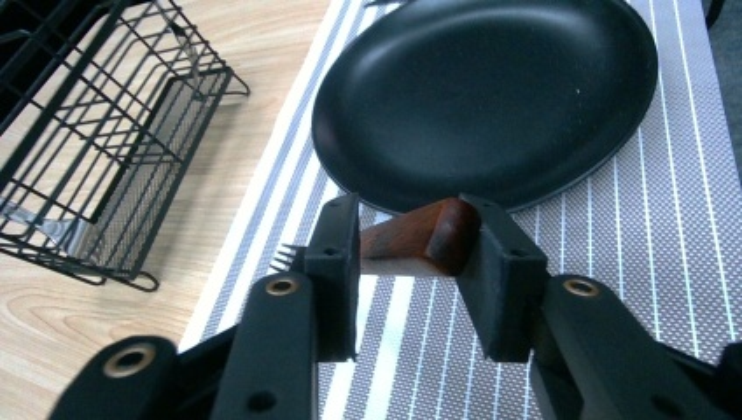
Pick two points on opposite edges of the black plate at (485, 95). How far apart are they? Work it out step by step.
Physical span: about 20.5 cm
Opposite edges: (315, 105), (648, 105)
Span in pixels = 648 - 315 = 333 px
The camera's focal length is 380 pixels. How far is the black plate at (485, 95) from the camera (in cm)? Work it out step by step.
Distance from the camera = focal length * physical span / span in pixels = 380 * 20.5 / 333 = 23.4 cm
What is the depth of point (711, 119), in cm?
20.3
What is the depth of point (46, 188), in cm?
42.1
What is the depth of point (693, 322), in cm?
16.3
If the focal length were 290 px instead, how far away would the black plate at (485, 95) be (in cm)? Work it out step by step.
Distance from the camera = focal length * physical span / span in pixels = 290 * 20.5 / 333 = 17.9 cm
